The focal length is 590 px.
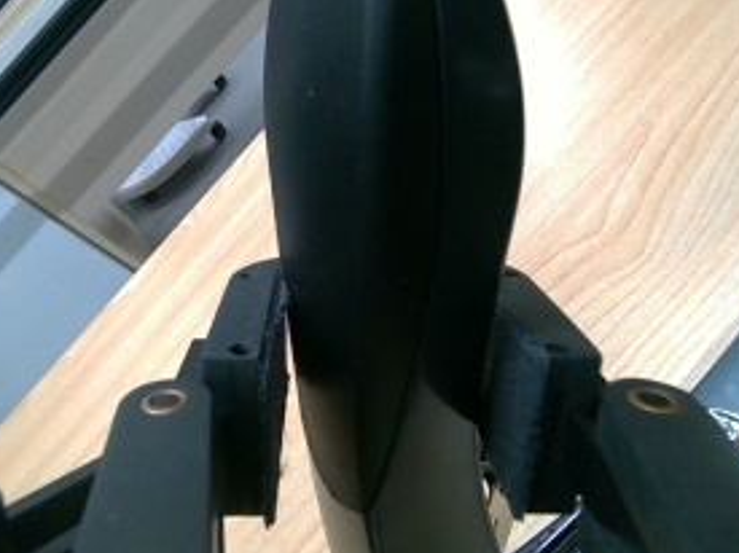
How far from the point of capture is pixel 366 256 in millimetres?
75

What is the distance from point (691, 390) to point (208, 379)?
0.735 feet

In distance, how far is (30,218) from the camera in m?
1.278

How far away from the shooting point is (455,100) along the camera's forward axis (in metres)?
0.067

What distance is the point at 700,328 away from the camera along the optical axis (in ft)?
0.822

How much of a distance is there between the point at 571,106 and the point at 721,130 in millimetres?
84

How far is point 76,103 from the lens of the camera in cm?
132.5

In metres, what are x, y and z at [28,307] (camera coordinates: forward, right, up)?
(1.336, -0.827, -0.075)

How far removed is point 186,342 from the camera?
43.2 centimetres

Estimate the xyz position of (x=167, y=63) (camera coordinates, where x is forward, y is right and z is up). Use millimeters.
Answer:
(1439, -515, 545)

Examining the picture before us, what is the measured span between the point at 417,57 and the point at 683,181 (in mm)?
267

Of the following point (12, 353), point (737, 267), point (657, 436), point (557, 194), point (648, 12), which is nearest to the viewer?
point (657, 436)

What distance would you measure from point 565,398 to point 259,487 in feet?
0.136

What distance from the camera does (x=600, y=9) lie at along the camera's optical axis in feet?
1.264

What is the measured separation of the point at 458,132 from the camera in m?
0.069

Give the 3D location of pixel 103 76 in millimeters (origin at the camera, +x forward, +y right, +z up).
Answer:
(1348, -644, 485)

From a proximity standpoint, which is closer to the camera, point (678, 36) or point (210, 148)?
point (678, 36)

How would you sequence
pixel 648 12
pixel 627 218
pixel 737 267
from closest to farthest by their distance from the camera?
pixel 737 267 < pixel 627 218 < pixel 648 12

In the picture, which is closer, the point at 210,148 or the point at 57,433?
the point at 57,433

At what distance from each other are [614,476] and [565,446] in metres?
0.011

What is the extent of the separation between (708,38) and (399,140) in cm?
33.1

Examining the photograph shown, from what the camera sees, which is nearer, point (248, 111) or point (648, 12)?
point (648, 12)

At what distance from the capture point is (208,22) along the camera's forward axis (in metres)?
1.472
